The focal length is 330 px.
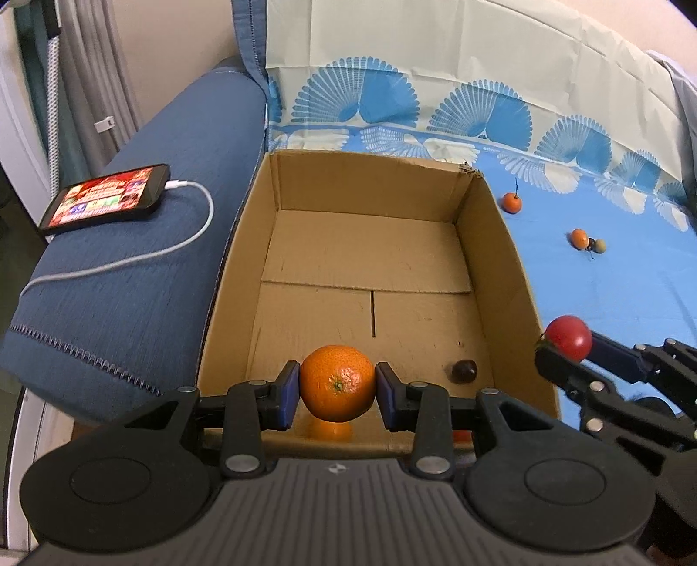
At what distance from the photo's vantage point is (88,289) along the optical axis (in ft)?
0.70

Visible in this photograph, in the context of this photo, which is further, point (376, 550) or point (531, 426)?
point (531, 426)

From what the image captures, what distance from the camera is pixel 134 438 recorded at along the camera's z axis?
6.0 cm

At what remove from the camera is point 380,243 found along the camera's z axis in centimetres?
43.2

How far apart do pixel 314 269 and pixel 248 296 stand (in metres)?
0.10

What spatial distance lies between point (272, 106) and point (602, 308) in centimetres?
73.8

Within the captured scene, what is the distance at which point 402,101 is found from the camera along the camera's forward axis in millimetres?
596

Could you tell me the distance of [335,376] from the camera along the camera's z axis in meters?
0.13

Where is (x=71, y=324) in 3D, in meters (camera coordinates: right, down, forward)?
(-0.216, 0.027, 0.193)

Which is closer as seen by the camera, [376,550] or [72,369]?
[376,550]

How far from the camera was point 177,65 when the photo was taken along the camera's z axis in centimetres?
66.7

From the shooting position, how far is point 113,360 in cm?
20.1

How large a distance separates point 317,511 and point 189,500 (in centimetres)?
2.4

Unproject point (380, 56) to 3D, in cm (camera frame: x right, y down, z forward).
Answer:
(8.0, -47.6, 53.1)

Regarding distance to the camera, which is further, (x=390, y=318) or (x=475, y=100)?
(x=475, y=100)

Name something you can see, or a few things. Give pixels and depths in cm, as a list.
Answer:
- small dark round fruit [464, 371]: 31.2 cm
- round orange mandarin [338, 383]: 12.6 cm
- blue patterned sheet [610, 283]: 44.6 cm
- open brown cardboard box [370, 183]: 41.6 cm

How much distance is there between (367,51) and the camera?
0.52m

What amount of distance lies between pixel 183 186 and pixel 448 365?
1.141 feet
